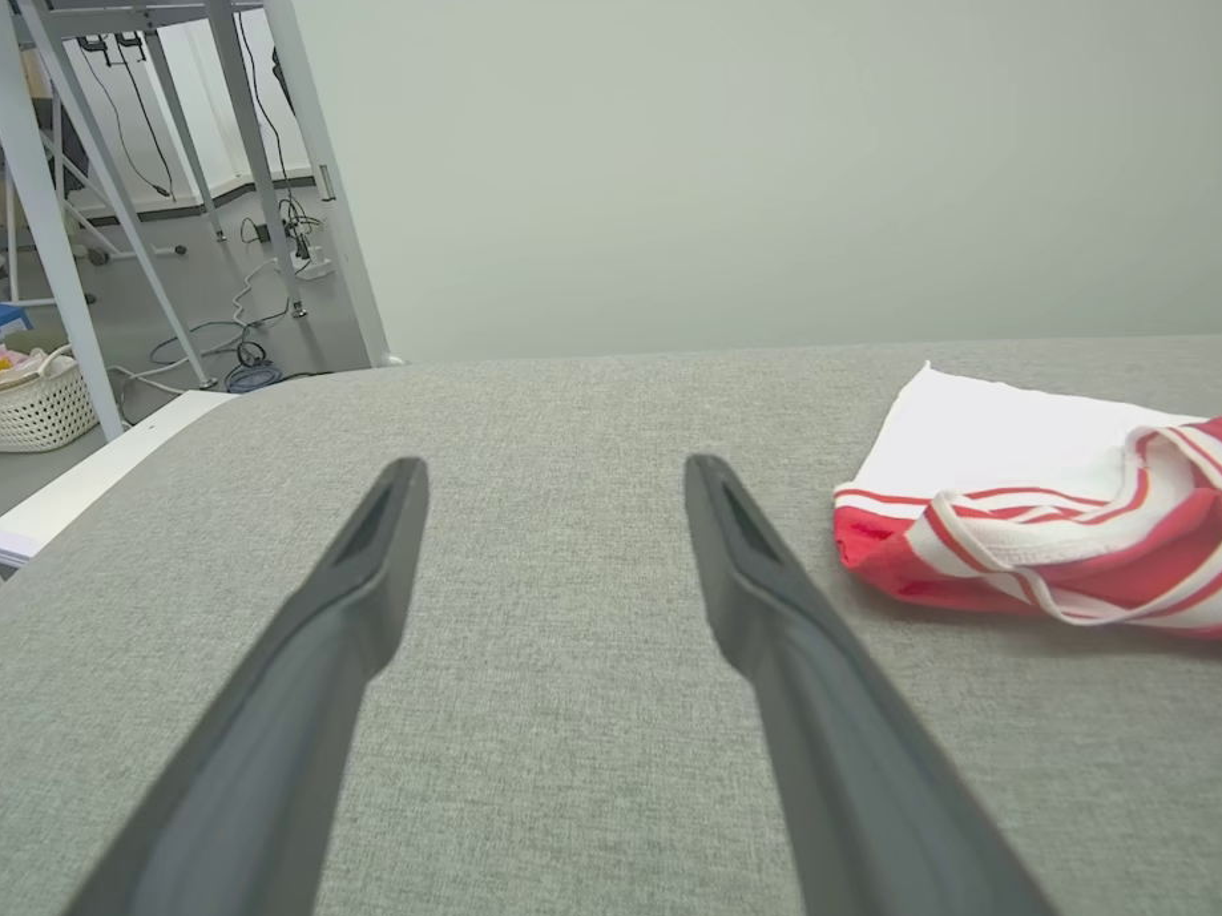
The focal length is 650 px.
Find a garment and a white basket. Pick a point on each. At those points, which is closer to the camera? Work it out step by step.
Garment: at (1188, 527), depth: about 18.5 cm
White basket: at (29, 418), depth: about 114.9 cm
Compare the depths: 18.5 < 114.9
Closer: garment
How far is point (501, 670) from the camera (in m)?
0.224
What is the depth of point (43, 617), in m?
0.296
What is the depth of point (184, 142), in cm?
221.7
